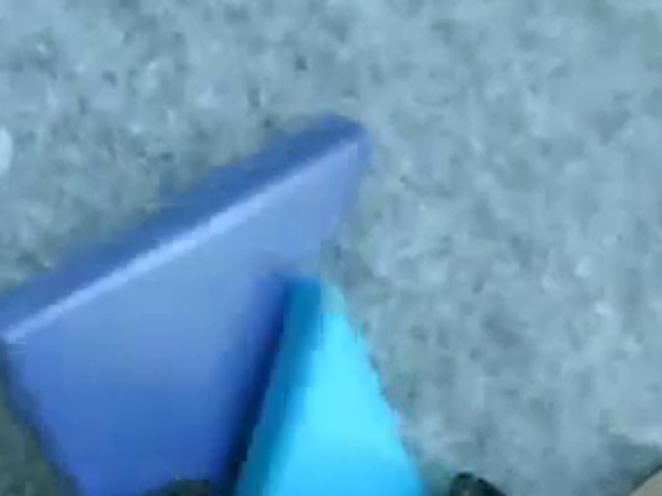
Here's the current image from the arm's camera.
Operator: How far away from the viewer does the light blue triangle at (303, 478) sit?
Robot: 0.110 metres.
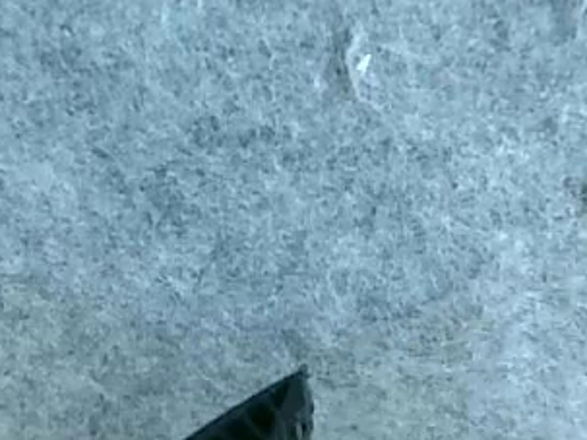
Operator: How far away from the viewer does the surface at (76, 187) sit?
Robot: 0.147 metres.
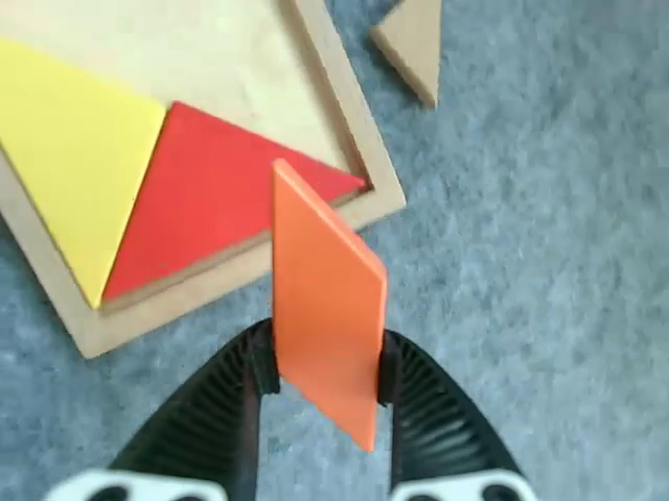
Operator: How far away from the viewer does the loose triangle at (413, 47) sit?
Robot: 0.166 metres.
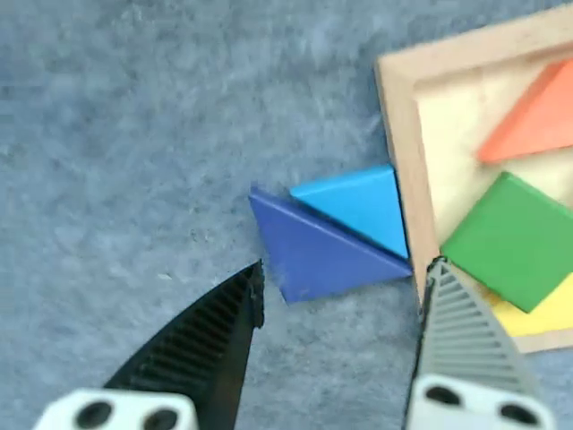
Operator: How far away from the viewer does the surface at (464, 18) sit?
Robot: 0.119 metres.
